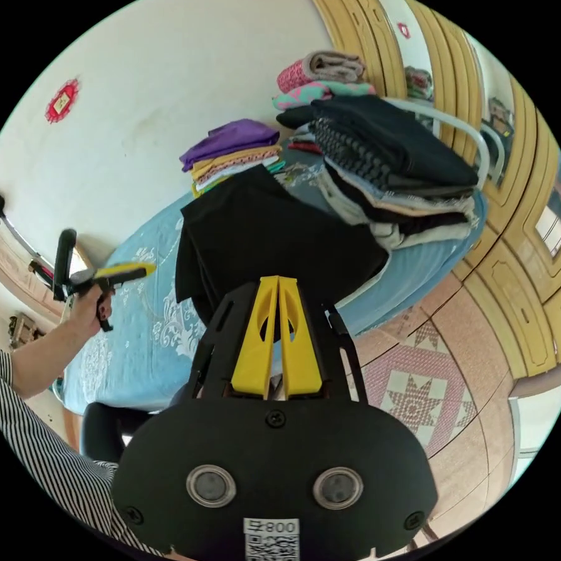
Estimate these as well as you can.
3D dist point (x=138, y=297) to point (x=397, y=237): 1067 mm
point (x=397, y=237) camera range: 385 mm
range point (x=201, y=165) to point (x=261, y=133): 261 mm
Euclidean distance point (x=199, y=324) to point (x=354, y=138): 687 mm
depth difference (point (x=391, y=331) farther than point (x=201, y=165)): 463 mm
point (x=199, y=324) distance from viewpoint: 517 mm
